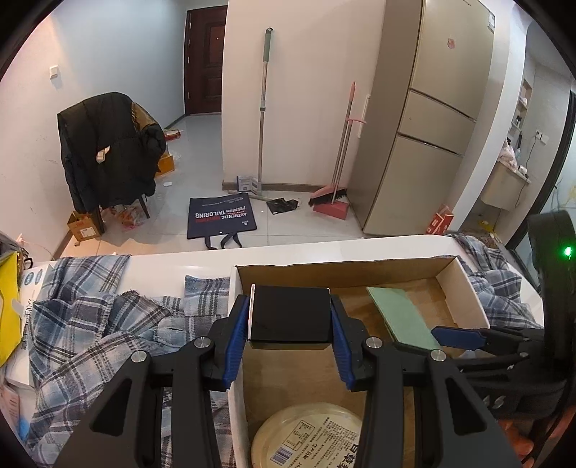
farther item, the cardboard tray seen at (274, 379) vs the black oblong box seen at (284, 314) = The cardboard tray.
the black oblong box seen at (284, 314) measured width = 4 cm.
